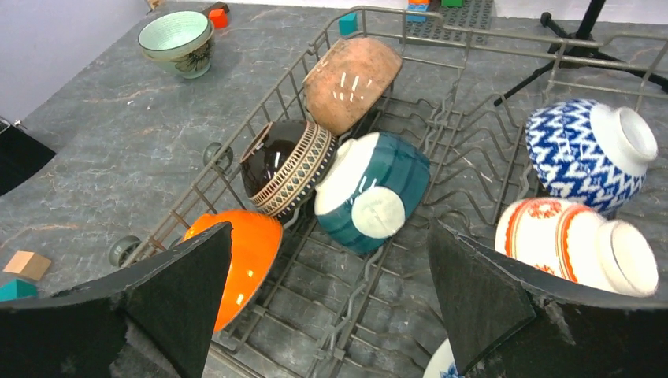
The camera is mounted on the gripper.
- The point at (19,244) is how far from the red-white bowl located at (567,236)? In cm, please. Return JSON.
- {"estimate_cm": 59.0}
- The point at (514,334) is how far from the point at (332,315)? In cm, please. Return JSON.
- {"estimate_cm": 25.4}
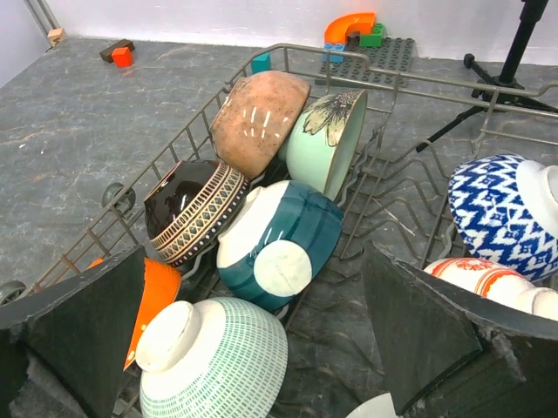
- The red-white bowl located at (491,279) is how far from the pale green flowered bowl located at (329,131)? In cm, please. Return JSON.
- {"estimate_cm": 16.1}
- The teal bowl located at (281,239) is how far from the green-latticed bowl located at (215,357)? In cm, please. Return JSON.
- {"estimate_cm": 8.9}
